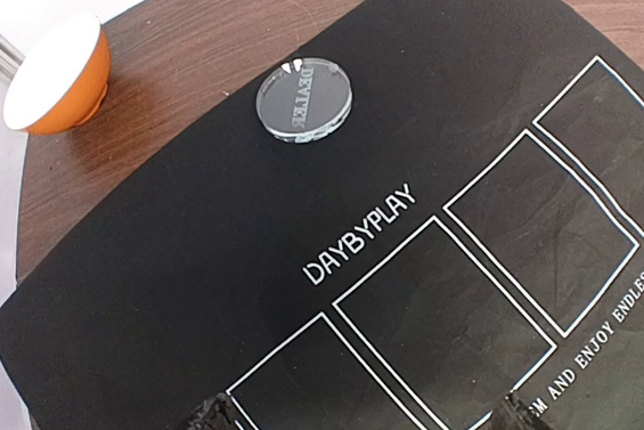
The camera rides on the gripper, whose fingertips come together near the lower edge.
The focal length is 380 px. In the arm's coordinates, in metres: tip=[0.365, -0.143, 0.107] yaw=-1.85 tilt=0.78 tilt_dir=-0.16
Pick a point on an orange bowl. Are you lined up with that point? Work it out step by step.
Orange bowl: pixel (57, 90)
Going straight down, the gripper lands at: (386, 391)
Offset right in the image ≈ -0.235 m
Offset up in the image ≈ 0.187 m
Image right, in the arm's axes = (cos(yaw), sin(yaw)) = (cos(-1.85), sin(-1.85)) = (-0.276, -0.961)
Image up, in the arm's axes = (-sin(yaw), cos(yaw)) = (0.961, -0.276)
Move = offset right × image right + offset up × image up = -0.235 × (-0.276, -0.961) + 0.187 × (0.961, -0.276) = (0.245, 0.174) m
Target = tip + move = (0.365, -0.143) + (0.245, 0.174) = (0.610, 0.031) m
Distance to move = √(0.245² + 0.174²) = 0.301 m
Lined up (within 0.02 m)? 0.301 ≥ 0.02, so no
